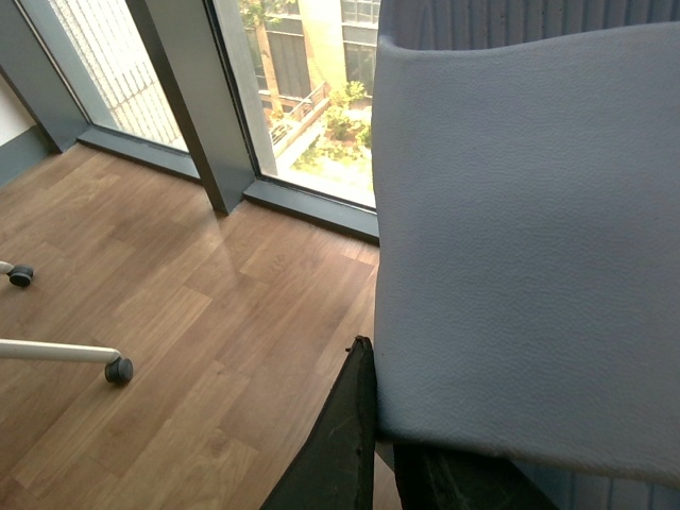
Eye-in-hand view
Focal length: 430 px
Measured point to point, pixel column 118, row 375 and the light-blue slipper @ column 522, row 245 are 100 centimetres apart.
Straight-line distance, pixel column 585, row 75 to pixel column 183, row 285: 110 centimetres.
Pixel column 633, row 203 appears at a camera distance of 6 centimetres.
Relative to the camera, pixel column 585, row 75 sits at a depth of 7 centimetres.
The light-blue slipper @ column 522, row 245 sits 7 centimetres from the camera.
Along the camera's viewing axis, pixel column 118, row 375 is 90 centimetres out.
